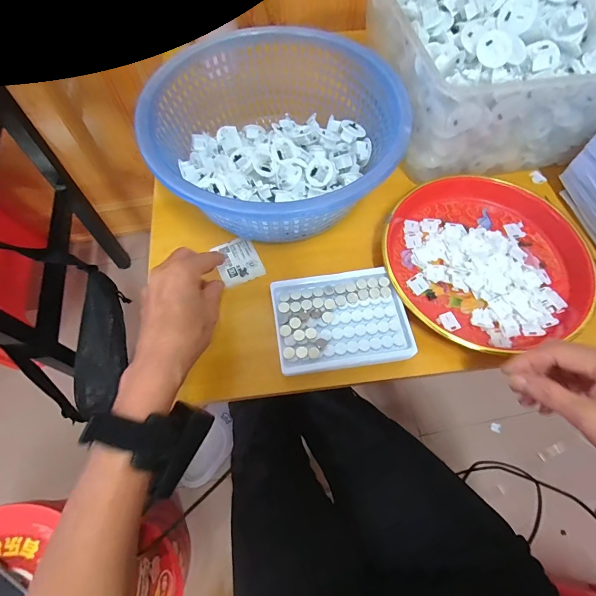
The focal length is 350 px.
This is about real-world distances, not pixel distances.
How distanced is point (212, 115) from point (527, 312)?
19.85 inches

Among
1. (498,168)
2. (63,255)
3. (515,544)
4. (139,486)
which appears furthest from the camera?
(63,255)

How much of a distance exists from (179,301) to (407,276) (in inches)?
9.73

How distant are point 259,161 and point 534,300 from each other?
0.340m

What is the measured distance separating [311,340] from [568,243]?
318 mm

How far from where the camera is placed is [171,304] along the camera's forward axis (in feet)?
0.883

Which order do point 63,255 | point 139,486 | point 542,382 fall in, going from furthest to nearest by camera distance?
point 63,255
point 542,382
point 139,486

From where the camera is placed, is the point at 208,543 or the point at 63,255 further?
the point at 208,543

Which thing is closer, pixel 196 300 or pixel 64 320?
pixel 196 300

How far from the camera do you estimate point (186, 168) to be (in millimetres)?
401

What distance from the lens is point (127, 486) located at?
8.60 inches

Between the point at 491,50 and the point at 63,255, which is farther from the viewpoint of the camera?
the point at 63,255

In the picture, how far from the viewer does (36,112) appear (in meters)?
0.683

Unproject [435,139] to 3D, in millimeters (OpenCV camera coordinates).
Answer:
(153, -176, 392)

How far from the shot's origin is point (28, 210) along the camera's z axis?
85.9cm

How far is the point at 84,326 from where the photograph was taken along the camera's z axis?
618 millimetres

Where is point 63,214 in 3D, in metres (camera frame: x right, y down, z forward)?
(-0.463, -0.166, 0.695)

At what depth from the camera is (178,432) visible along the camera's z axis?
276 mm

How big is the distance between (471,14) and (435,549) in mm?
572

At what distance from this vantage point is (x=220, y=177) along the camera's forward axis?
39.1 cm

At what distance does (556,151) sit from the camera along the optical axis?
44.0 cm

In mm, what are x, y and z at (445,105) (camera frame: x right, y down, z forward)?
(146, -191, 349)

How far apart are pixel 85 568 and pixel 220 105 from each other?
0.573 m
